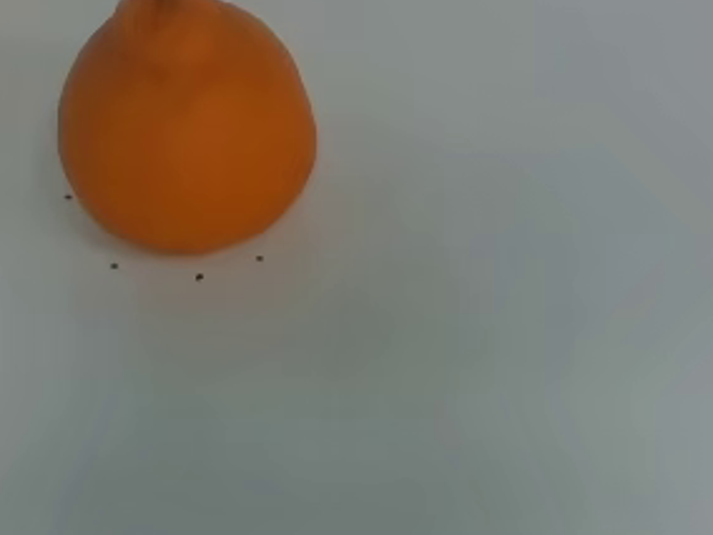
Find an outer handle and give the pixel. Not in this picture.
Point (410,483) is less than 20 in from camera, true? Yes.
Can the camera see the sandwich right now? No.
What's the camera depth reading for point (199,257) in inches? Around 19.7 in.
